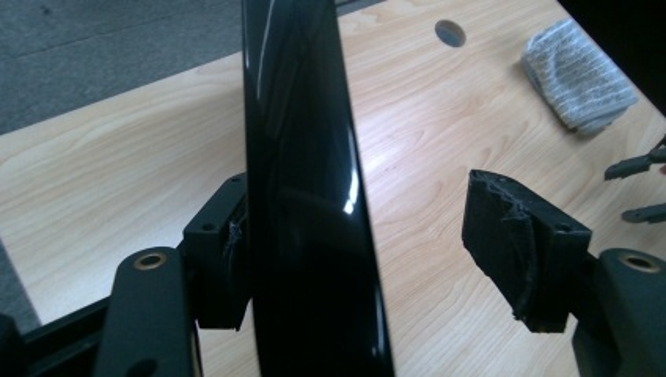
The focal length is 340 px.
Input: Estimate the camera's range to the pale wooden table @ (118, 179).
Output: Approximately 0.306 m
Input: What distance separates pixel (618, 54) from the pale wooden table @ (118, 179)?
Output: Approximately 0.763 m
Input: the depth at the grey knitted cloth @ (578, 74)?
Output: Approximately 0.442 m
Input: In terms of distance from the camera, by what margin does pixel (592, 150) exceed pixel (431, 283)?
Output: Approximately 0.125 m
